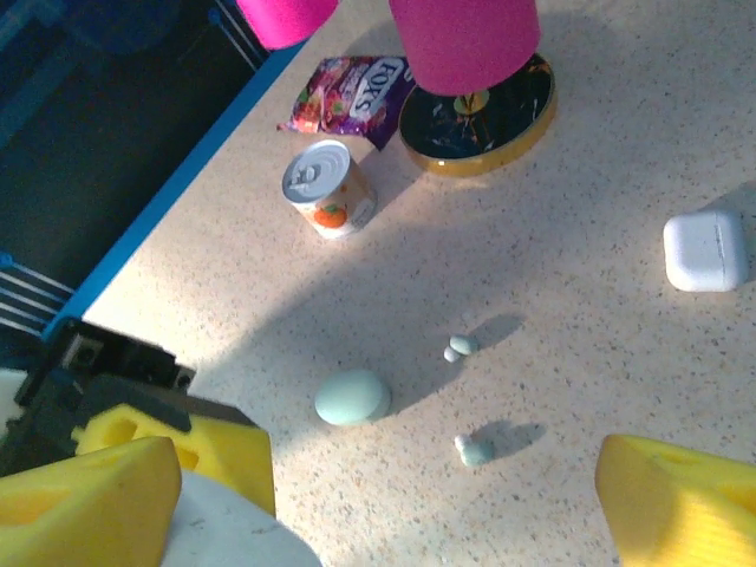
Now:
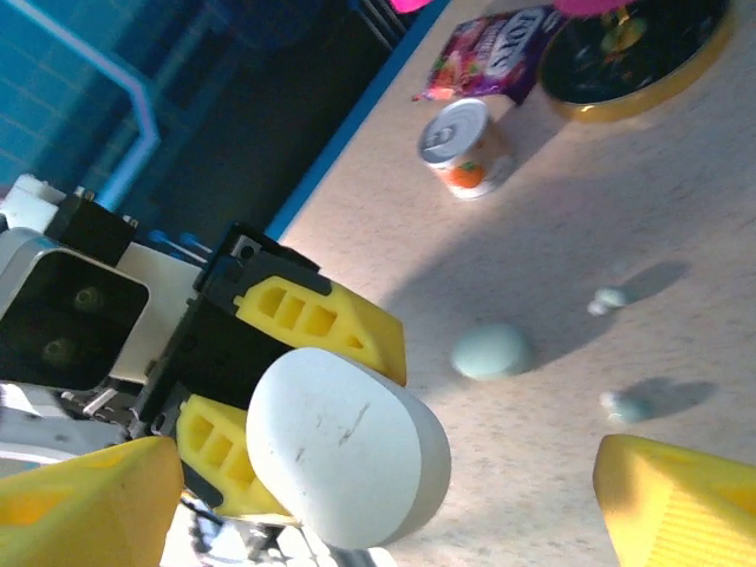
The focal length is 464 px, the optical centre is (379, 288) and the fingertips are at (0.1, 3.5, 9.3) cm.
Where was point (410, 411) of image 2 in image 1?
[282, 556]
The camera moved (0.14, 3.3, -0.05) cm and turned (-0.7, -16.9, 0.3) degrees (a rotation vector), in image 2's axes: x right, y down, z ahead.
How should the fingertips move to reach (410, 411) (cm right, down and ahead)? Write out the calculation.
Match in image 1: (282, 556)
Lens distortion: small
Corrected for the turn = (282, 556) rotated by (0.7, 16.9, -0.3) degrees = (422, 544)
Parallax in y = 544 - 411 = 133 px
Pixels from centre = 544 - 288 = 256 px
Depth = (focal length · move down - pixels from centre · move ahead) / parallax = (464 · 3.3 - 256 · (-0.05)) / 133 = (1531.2 - (-12.8)) / 133 = 1544 / 133 = 11.6 cm
Right of the camera = (x - centre x) · depth / focal length = (410 - 379) · 11.6 / 464 = 0.8 cm
Down from the camera = (y - centre y) · depth / focal length = (411 - 288) · 11.6 / 464 = 3.1 cm
From the fingertips = (right, down, depth) - fingertips = (0.8, 3.1, 11.6) - (0.1, 3.5, 9.3) = (0.7, -0.4, 2.3) cm
If I closed now, would that point be between the fingertips? no
